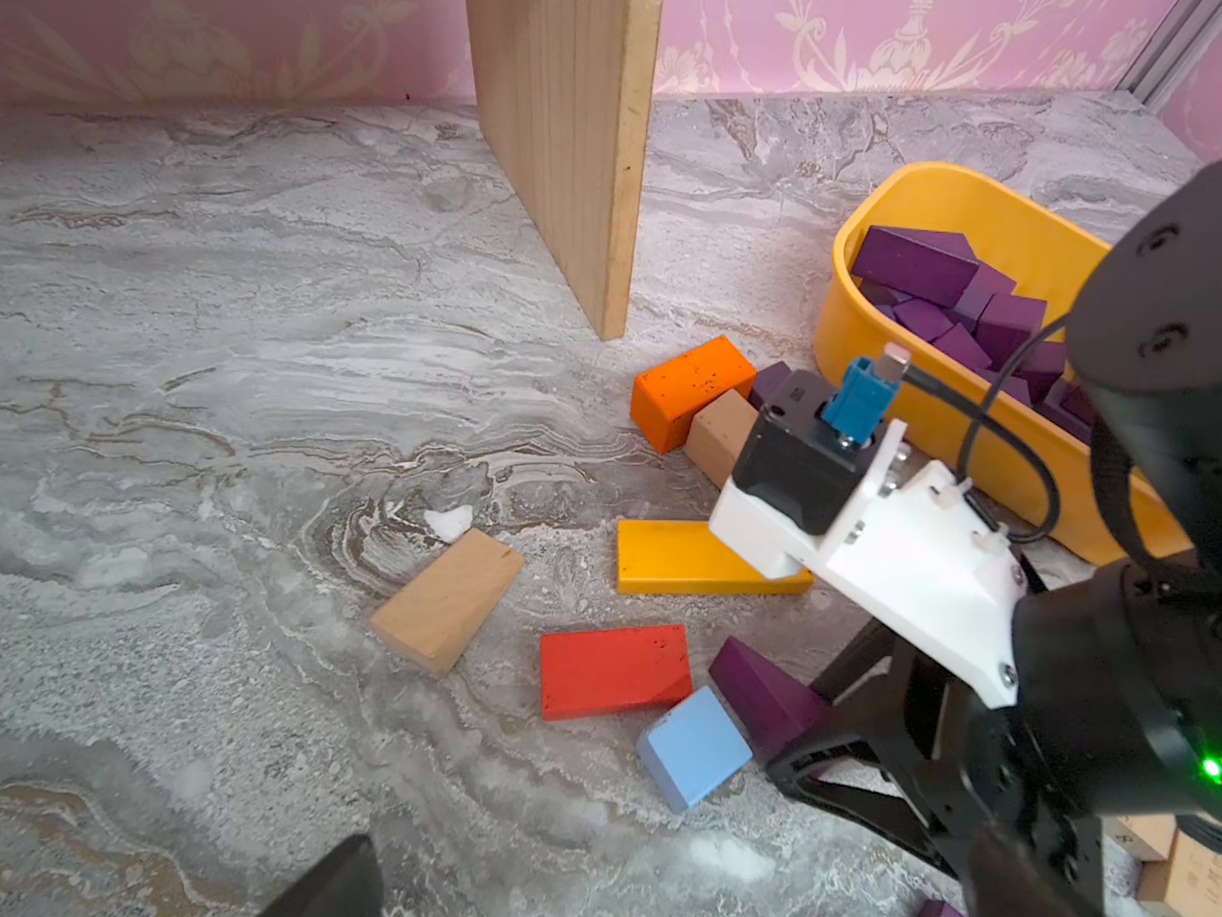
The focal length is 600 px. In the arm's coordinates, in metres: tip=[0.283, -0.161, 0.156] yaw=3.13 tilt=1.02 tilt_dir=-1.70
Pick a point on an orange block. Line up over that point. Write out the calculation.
Orange block: pixel (687, 388)
Spot straight below the gripper: (603, 880)
Gap right in the picture ≈ 0.028 m
Gap up in the picture ≈ 0.197 m
Picture right, in the arm's axes = (cos(yaw), sin(yaw)) = (cos(3.13), sin(3.13)) = (-1.000, 0.012)
Picture up, in the arm's axes = (-sin(yaw), cos(yaw)) = (-0.012, -1.000)
Move = gap right * picture right + gap up * picture up = 0.028 * (-1.000, 0.012) + 0.197 * (-0.012, -1.000) = (-0.030, -0.197) m
Goal = tip + move = (0.283, -0.161) + (-0.030, -0.197) = (0.253, -0.358) m
Distance to move = sqrt((-0.030)^2 + (-0.197)^2) = 0.199 m
Lined up before moving (within 0.02 m)? 0.199 >= 0.02, so no
